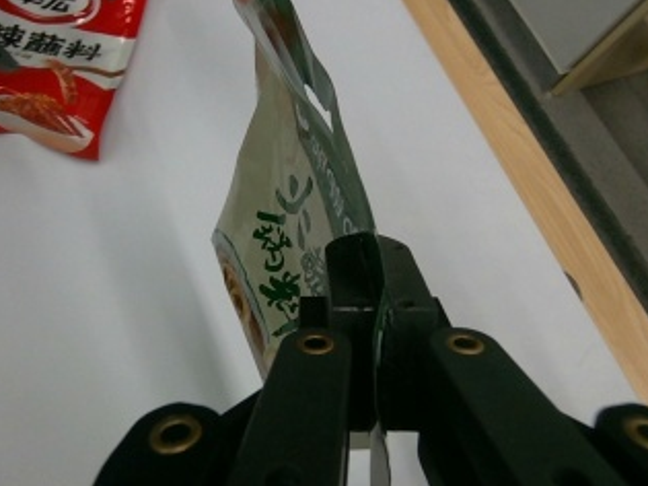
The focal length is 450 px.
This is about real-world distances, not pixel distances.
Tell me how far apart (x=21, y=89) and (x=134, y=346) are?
0.200 m

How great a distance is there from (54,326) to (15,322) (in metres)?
0.023

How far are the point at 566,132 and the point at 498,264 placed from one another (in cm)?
127.1

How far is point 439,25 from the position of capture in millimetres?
529

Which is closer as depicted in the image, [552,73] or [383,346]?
[383,346]

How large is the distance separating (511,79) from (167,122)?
55.07 inches

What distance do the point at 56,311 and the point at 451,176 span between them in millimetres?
342

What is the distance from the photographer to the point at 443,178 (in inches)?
16.55

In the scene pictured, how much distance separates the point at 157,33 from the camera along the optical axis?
394 mm

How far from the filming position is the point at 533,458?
4.9 centimetres

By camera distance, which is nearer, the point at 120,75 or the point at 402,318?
the point at 402,318

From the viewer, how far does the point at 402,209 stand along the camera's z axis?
0.394 metres

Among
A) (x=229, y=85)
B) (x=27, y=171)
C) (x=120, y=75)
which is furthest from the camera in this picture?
(x=229, y=85)

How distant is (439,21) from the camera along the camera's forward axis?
53.1 centimetres

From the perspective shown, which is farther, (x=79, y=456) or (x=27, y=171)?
(x=27, y=171)

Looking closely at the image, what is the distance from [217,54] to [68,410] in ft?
1.015

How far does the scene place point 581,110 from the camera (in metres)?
1.501

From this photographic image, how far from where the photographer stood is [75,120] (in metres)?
0.325

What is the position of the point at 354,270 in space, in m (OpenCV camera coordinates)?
(0.006, 0.006, 0.093)

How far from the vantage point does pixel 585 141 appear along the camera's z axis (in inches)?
56.97

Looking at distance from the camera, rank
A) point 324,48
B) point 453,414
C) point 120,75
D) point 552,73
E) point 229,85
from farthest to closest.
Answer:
point 552,73
point 324,48
point 229,85
point 120,75
point 453,414

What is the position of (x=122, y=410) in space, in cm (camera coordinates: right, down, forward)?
(-12.7, 10.6, 28.0)

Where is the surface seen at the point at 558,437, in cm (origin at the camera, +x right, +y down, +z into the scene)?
(2.7, 2.3, 5.1)
